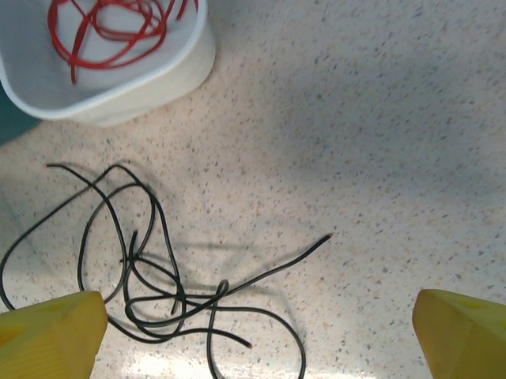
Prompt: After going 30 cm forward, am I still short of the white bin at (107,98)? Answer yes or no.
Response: no

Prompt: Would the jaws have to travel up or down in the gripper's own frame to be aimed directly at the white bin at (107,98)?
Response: up

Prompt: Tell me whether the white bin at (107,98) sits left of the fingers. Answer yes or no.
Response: yes

